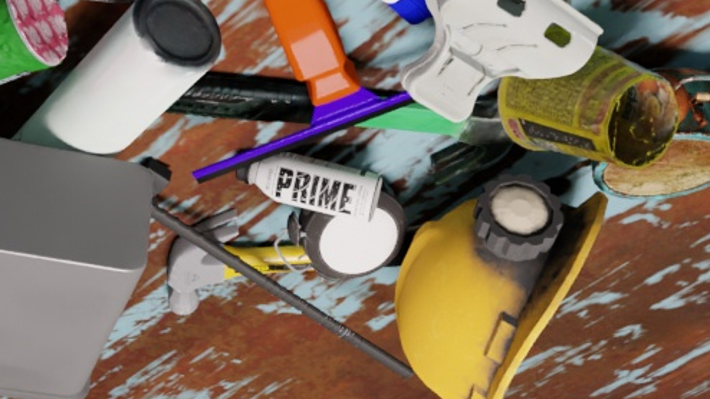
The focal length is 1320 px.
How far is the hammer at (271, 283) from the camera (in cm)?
114.2
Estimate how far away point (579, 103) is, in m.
0.913
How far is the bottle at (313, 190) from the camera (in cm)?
106.5
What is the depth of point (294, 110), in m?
1.006
